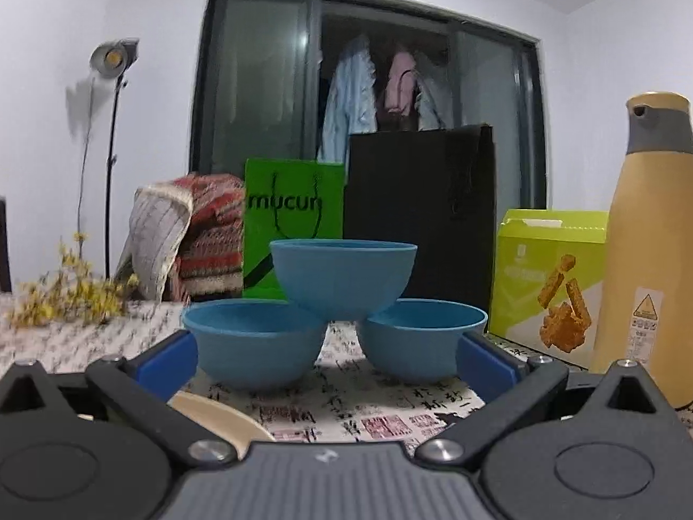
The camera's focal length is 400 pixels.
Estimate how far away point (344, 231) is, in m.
0.70
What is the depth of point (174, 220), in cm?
111.0
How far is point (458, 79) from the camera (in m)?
2.44
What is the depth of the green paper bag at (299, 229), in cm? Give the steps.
Actual size ~ 16.9 cm
Edges: (243, 228), (341, 231)
Apparent size = sqrt((341 - 243)**2 + (231 - 228)**2) = 98 px
Depth = focal length * actual size / apparent size = 400 * 16.9 / 98 = 69.0 cm
